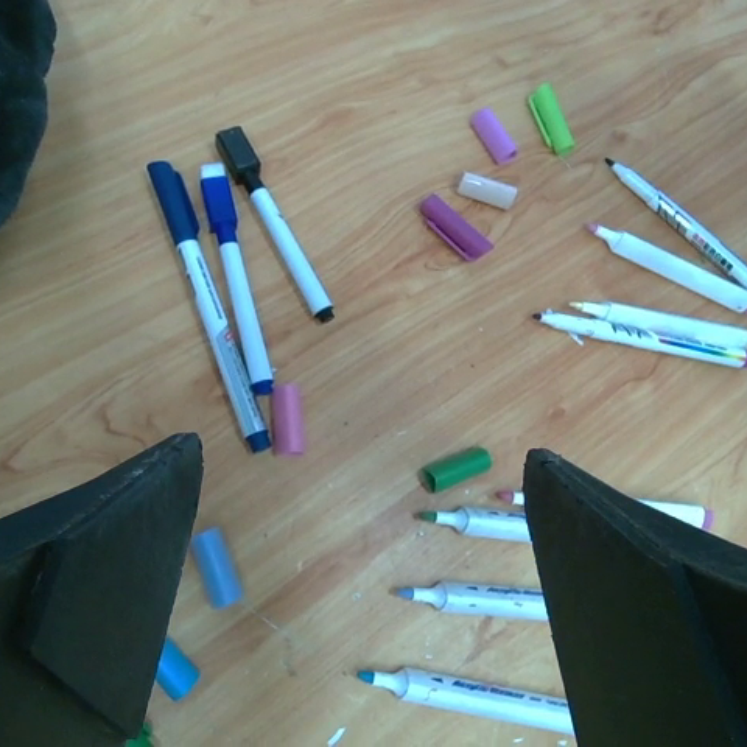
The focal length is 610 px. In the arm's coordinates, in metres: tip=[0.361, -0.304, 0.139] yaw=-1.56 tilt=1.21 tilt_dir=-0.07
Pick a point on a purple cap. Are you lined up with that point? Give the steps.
Purple cap: pixel (441, 217)
Going straight down, the gripper lands at: (301, 510)
Error right in the image ≈ 0.062 m
Error up in the image ≈ 0.147 m
Image right, in the arm's axes = (cos(yaw), sin(yaw)) = (cos(-1.56), sin(-1.56)) = (0.011, -1.000)
Image up, in the arm's axes = (-sin(yaw), cos(yaw)) = (1.000, 0.011)
Move = error right × image right + error up × image up = 0.062 × (0.011, -1.000) + 0.147 × (1.000, 0.011) = (0.148, -0.060) m
Target = tip + move = (0.361, -0.304) + (0.148, -0.060) = (0.509, -0.364) m
Length of the move = √(0.148² + (-0.060)²) = 0.160 m
Lined up (within 0.02 m)? 0.160 ≥ 0.02, so no
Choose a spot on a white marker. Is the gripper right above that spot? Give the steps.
White marker: pixel (427, 688)
Going straight down, the gripper lands at: (301, 510)
Error right in the image ≈ 0.054 m
Error up in the image ≈ -0.070 m
Image right, in the arm's axes = (cos(yaw), sin(yaw)) = (cos(-1.56), sin(-1.56)) = (0.011, -1.000)
Image up, in the arm's axes = (-sin(yaw), cos(yaw)) = (1.000, 0.011)
Move = error right × image right + error up × image up = 0.054 × (0.011, -1.000) + (-0.070) × (1.000, 0.011) = (-0.069, -0.055) m
Target = tip + move = (0.361, -0.304) + (-0.069, -0.055) = (0.292, -0.359) m
Length of the move = √((-0.069)² + (-0.055)²) = 0.088 m
Lined up (within 0.02 m)? 0.088 ≥ 0.02, so no
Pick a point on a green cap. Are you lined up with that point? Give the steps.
Green cap: pixel (545, 108)
Going straight down, the gripper lands at: (301, 510)
Error right in the image ≈ 0.124 m
Error up in the image ≈ 0.230 m
Image right, in the arm's axes = (cos(yaw), sin(yaw)) = (cos(-1.56), sin(-1.56)) = (0.011, -1.000)
Image up, in the arm's axes = (-sin(yaw), cos(yaw)) = (1.000, 0.011)
Move = error right × image right + error up × image up = 0.124 × (0.011, -1.000) + 0.230 × (1.000, 0.011) = (0.231, -0.121) m
Target = tip + move = (0.361, -0.304) + (0.231, -0.121) = (0.592, -0.425) m
Length of the move = √(0.231² + (-0.121)²) = 0.261 m
Lined up (within 0.02 m)? 0.261 ≥ 0.02, so no
